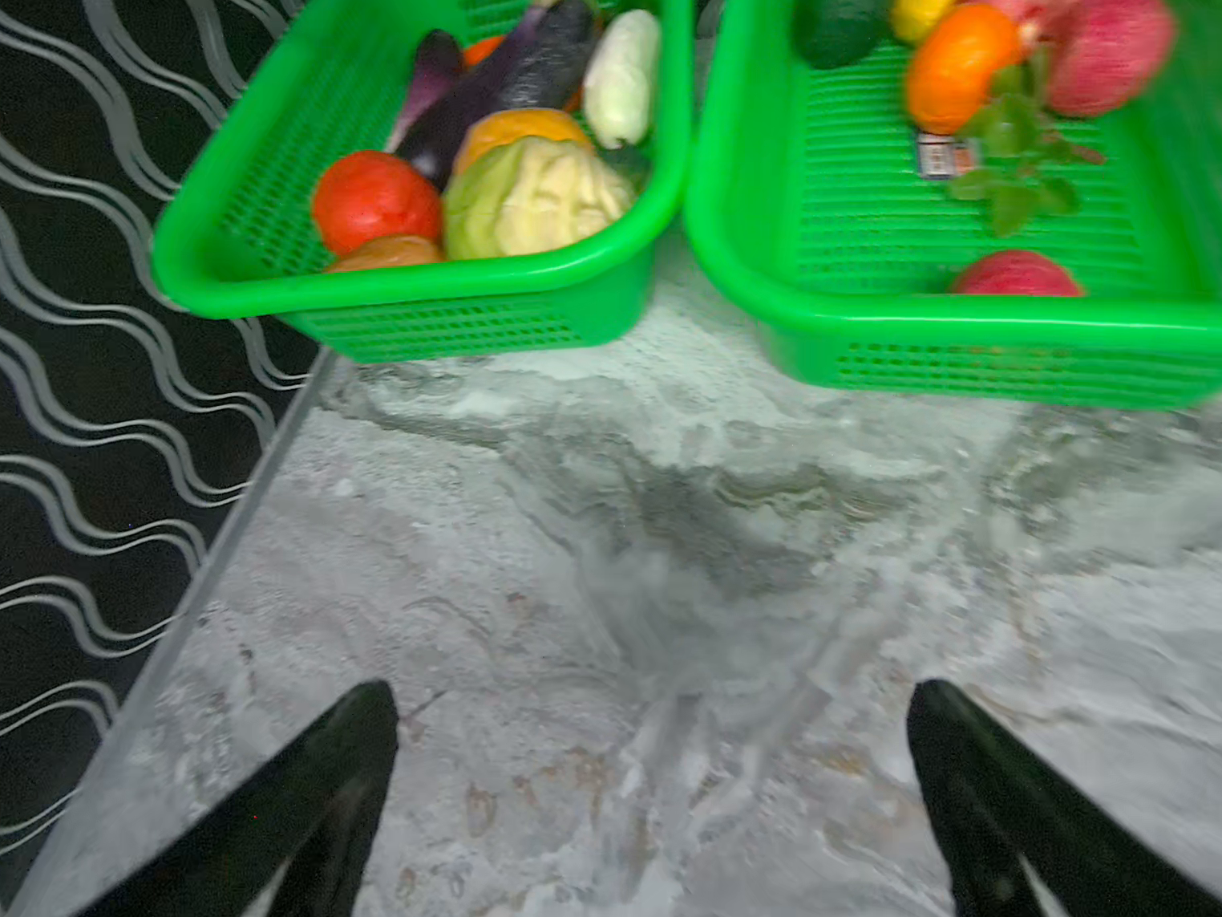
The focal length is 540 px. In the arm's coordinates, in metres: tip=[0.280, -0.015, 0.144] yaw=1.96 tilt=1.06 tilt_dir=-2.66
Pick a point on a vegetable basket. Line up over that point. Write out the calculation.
Vegetable basket: pixel (414, 282)
Going straight down, the gripper lands at: (707, 757)
Offset right in the picture: about -0.102 m
Offset up in the picture: about 0.153 m
Picture right, in the arm's axes = (cos(yaw), sin(yaw)) = (cos(1.96), sin(1.96)) = (-0.379, 0.925)
Picture up, in the arm's axes = (-sin(yaw), cos(yaw)) = (-0.925, -0.379)
Move = offset right * picture right + offset up * picture up = -0.102 * (-0.379, 0.925) + 0.153 * (-0.925, -0.379) = (-0.103, -0.152) m
New position = tip + move = (0.280, -0.015) + (-0.103, -0.152) = (0.177, -0.167) m
Distance to move = sqrt((-0.103)^2 + (-0.152)^2) = 0.184 m
Lined up already (within 0.02 m)? 0.184 >= 0.02, so no
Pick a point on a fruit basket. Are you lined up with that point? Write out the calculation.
Fruit basket: pixel (981, 314)
Going straight down, the gripper lands at: (707, 757)
Offset right in the picture: about 0.100 m
Offset up in the picture: about 0.104 m
Picture right, in the arm's axes = (cos(yaw), sin(yaw)) = (cos(1.96), sin(1.96)) = (-0.379, 0.925)
Picture up, in the arm's axes = (-sin(yaw), cos(yaw)) = (-0.925, -0.379)
Move = offset right * picture right + offset up * picture up = 0.100 * (-0.379, 0.925) + 0.104 * (-0.925, -0.379) = (-0.134, 0.053) m
New position = tip + move = (0.280, -0.015) + (-0.134, 0.053) = (0.146, 0.038) m
Distance to move = sqrt((-0.134)^2 + 0.053^2) = 0.144 m
Lined up (within 0.02 m)? 0.144 >= 0.02, so no
